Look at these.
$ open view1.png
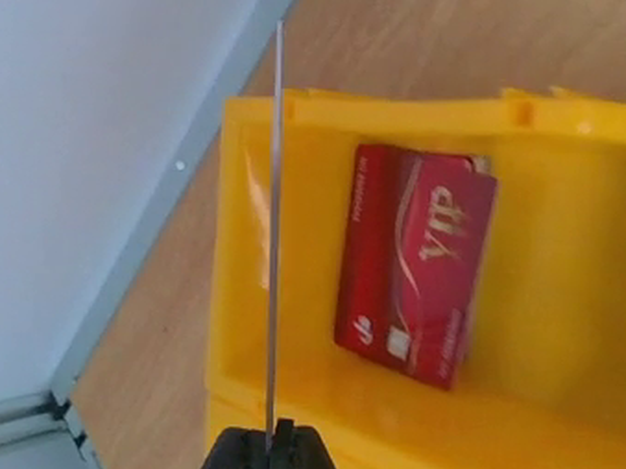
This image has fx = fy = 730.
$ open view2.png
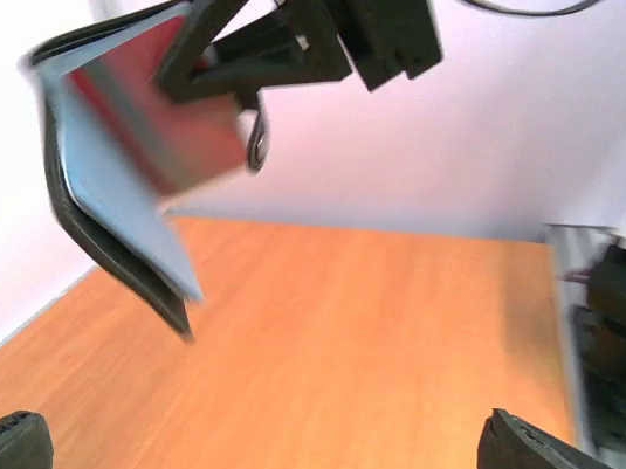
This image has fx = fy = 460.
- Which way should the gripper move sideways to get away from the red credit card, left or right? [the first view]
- left
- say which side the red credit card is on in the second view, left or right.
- left
